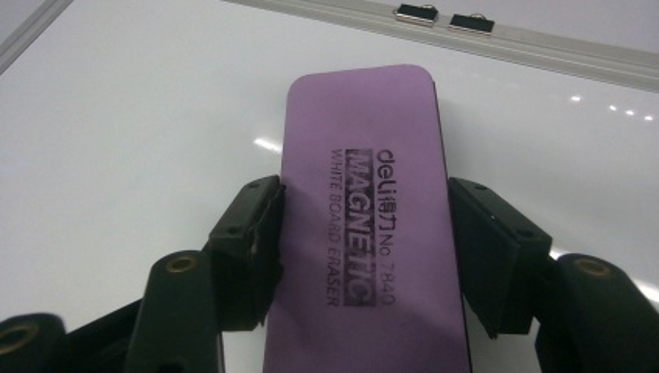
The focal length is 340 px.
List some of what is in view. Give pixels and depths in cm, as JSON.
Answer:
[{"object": "purple eraser", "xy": [366, 193], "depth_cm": 8.9}]

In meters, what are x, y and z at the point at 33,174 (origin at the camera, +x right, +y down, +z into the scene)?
(-0.142, -0.006, 0.161)

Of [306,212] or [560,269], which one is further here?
[306,212]

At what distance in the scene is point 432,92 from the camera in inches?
3.78

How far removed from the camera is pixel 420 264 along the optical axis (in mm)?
81

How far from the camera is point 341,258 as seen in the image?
0.277 ft

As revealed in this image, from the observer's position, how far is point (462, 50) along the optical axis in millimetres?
147

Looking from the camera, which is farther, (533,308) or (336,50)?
(336,50)

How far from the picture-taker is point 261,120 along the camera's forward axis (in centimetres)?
15.1

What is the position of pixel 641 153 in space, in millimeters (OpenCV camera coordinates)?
(112, -12, 120)

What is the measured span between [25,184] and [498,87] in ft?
0.72

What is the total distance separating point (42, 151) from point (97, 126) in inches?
1.16

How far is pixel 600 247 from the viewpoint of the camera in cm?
11.0

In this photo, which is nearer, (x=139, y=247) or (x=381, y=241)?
(x=381, y=241)

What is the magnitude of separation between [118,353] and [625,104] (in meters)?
0.18

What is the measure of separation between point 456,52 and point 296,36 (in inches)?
3.00

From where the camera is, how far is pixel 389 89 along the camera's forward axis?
98 millimetres

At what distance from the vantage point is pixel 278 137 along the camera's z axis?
0.478 feet
